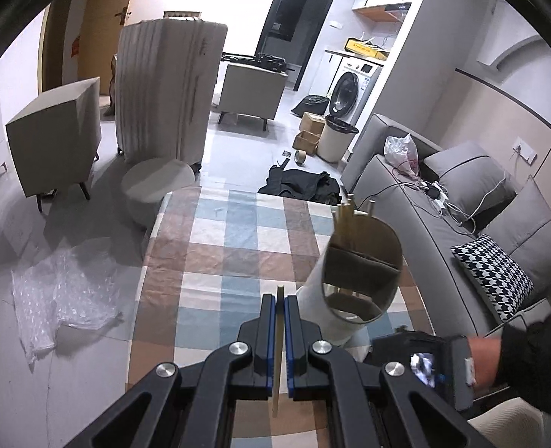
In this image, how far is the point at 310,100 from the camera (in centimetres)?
212.7

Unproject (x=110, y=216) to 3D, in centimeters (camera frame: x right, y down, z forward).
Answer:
(-66.4, -4.6, 77.7)

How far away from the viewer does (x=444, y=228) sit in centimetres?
75.2

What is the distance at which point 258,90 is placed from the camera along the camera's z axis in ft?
4.83

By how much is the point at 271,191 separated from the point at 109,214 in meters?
0.72

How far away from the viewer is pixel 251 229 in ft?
1.52

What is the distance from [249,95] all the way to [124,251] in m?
1.33

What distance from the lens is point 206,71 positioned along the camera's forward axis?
2.403 feet

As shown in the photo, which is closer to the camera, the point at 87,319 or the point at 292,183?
the point at 87,319

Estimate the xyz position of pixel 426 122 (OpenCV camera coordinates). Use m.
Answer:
(1.235, -0.875, 1.512)

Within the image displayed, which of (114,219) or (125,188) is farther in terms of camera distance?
(114,219)

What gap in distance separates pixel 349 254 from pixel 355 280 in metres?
0.04

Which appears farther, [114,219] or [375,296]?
[114,219]

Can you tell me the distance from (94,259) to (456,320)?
1207mm

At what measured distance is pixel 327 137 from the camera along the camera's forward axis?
153.0cm

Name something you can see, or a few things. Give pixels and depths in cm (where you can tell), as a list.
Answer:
- pale wooden chopstick [277,351]
- round stool [157,184]: 72.6 cm
- grey sofa [430,222]: 75.4 cm
- white utensil holder [358,286]: 29.8 cm
- large suitcase [168,89]: 67.9 cm

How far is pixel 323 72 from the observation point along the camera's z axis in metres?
2.64

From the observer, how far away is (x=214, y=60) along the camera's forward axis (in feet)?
2.38
